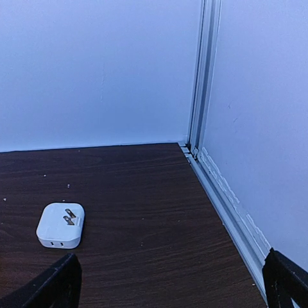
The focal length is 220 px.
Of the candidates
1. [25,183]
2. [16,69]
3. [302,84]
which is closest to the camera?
[302,84]

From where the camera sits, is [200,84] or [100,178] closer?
[100,178]

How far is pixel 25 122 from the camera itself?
0.425m

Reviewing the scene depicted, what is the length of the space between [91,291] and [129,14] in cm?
44.8

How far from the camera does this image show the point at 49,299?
0.213 ft

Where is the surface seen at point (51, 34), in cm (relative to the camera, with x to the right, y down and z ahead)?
(-20.6, -23.3, 35.4)

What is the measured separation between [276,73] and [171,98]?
0.257 meters

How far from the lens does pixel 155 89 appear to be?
44.8 cm

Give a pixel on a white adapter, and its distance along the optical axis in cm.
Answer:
[61, 224], 24.3 cm

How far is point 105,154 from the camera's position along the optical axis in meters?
0.424

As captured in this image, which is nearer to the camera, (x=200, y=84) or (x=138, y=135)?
(x=200, y=84)

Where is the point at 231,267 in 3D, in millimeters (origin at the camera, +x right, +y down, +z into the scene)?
(87, 132, 216)

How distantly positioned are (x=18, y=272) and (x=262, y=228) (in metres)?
0.323

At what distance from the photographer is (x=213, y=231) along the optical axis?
265mm

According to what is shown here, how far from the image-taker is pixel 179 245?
9.72 inches

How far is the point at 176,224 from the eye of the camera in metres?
0.277

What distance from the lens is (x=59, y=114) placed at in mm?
433

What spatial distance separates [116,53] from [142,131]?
181 mm
